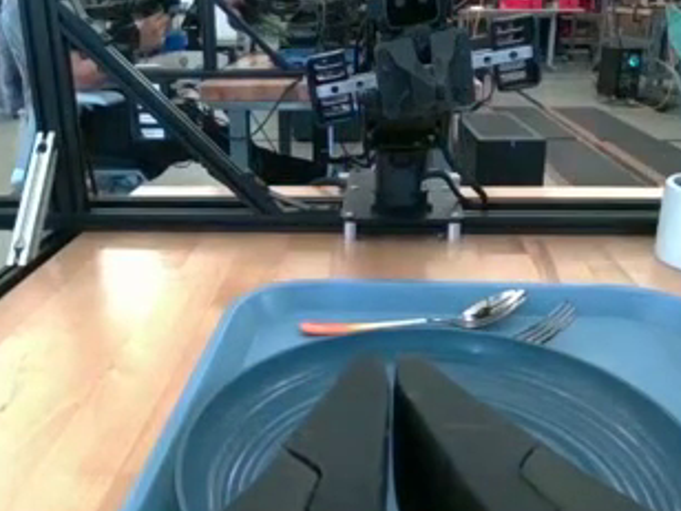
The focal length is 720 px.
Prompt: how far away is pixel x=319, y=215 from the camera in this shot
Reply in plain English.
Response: 30.4 in or so.

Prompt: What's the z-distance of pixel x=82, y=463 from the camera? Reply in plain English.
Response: That's 15.1 in.

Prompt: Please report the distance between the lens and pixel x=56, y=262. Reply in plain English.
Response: 27.6 in or so.

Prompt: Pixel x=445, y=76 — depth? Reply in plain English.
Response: 22.1 in.

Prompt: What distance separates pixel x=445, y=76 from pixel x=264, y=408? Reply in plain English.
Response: About 11.8 in apart.

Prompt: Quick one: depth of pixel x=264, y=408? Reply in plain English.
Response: That's 16.0 in.

